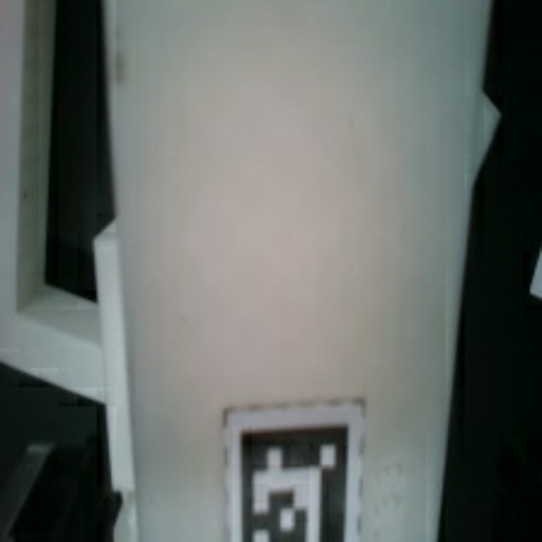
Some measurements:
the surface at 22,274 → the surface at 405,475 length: 22.9 cm
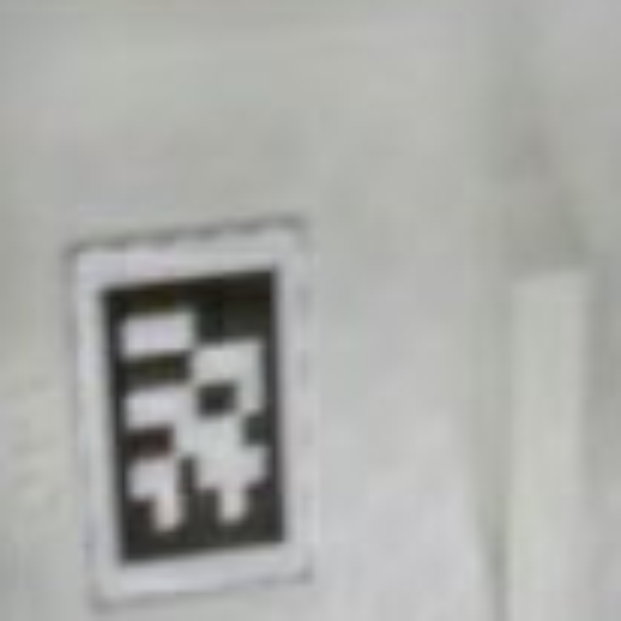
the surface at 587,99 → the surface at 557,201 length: 0.7 cm
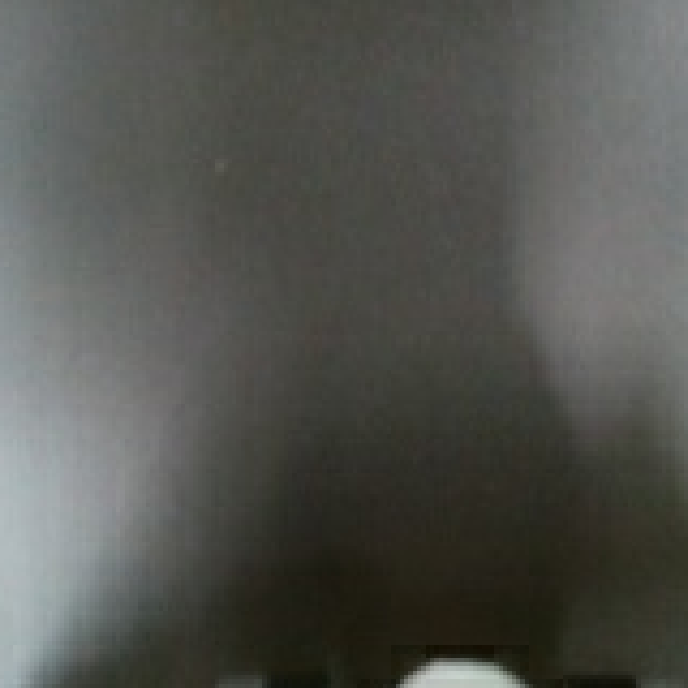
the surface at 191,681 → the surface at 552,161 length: 6.2 cm
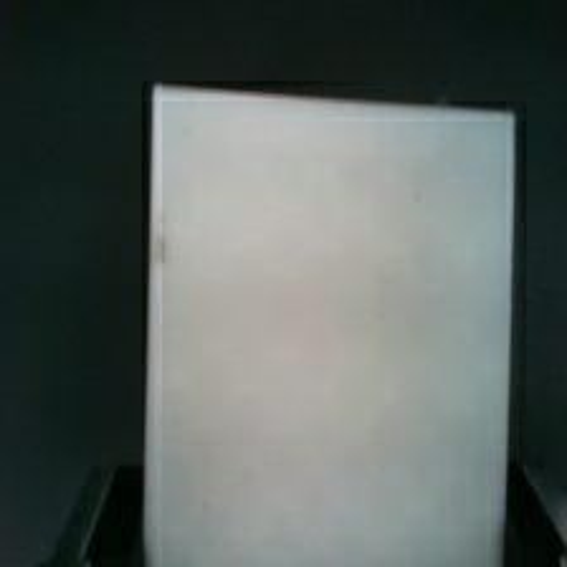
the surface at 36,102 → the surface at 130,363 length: 4.3 cm
